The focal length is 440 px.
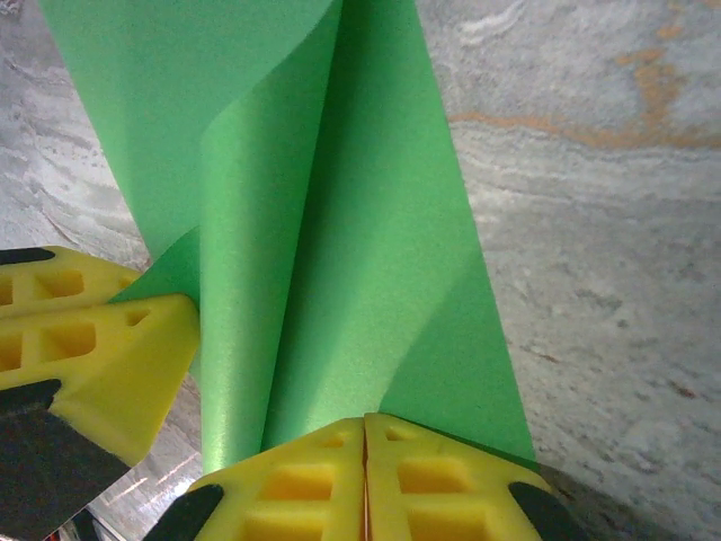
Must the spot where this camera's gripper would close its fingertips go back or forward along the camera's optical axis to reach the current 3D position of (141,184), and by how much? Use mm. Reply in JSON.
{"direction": "forward", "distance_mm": 26}

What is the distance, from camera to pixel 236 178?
0.234 ft

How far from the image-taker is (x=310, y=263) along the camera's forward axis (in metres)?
0.087

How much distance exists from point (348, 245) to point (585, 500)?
5.7 centimetres

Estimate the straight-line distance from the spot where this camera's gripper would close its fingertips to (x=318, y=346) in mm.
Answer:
22

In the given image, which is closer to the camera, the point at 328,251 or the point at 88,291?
the point at 328,251

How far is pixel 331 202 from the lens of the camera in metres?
0.079

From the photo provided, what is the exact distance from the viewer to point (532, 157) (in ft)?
0.189

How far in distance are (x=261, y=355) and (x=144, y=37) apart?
76 mm

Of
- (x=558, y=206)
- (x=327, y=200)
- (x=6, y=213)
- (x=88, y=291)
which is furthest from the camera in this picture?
(x=6, y=213)

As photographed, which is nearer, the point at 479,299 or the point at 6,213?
the point at 479,299

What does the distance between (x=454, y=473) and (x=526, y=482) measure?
0.039ft

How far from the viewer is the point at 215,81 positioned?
0.089m

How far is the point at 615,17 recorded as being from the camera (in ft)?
0.157

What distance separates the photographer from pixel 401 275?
0.247 feet

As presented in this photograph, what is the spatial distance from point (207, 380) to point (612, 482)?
0.085 m

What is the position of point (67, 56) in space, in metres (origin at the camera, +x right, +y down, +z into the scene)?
(-0.083, -0.060, 0.122)

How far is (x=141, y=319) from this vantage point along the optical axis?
0.341 ft

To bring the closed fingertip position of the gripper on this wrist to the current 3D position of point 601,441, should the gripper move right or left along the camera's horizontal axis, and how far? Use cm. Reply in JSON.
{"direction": "right", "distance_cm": 3.4}

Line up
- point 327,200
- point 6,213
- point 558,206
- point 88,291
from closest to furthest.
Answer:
point 558,206
point 327,200
point 88,291
point 6,213

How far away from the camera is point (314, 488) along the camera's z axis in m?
0.073

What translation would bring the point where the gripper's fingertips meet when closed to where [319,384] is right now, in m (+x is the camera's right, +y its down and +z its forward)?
(-0.011, -0.010, 0.005)

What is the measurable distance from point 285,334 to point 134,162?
0.065m

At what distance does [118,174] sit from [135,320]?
4.8cm

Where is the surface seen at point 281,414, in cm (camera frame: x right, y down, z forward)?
(-2.0, 3.6, 11.1)

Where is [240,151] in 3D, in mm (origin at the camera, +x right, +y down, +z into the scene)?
(-19, -19, 69)
